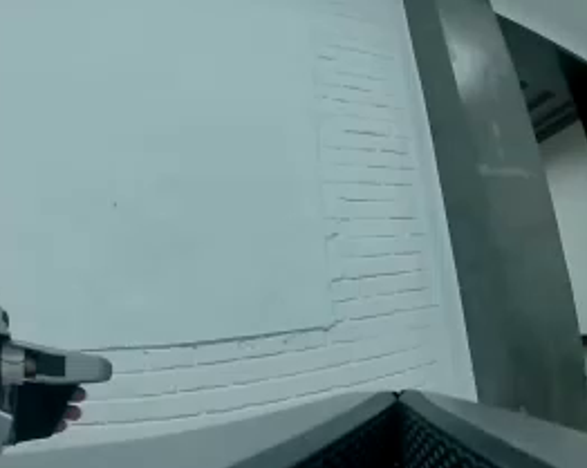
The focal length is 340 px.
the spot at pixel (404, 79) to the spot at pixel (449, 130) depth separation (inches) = 7.4
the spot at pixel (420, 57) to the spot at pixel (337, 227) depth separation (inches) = 6.7
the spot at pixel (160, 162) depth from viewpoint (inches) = 39.1
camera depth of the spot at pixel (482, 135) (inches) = 38.7
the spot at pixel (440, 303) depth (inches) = 41.7
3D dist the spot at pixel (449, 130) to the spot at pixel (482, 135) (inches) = 5.0
